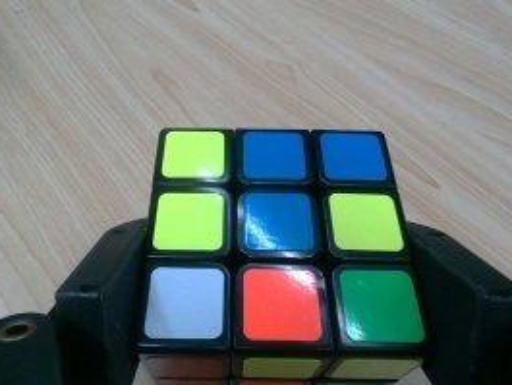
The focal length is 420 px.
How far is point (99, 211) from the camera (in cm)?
17.4
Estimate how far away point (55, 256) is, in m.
0.162
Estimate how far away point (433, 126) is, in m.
0.210
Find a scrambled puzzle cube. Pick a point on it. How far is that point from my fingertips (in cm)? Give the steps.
Where the fingertips would meet: pixel (262, 256), depth ~ 11.2 cm
Scrambled puzzle cube: pixel (283, 322), depth ~ 7.0 cm
Ahead = object depth - fingertip depth = 7.0 - 11.2 = -4.2 cm
Right of the fingertips ~ 0.0 cm
Down from the fingertips ~ 0.9 cm
Straight-line distance = sqrt(ahead**2 + right**2 + down**2) = sqrt((-4.2)**2 + 0.0**2 + 0.9**2) = 4.3 cm
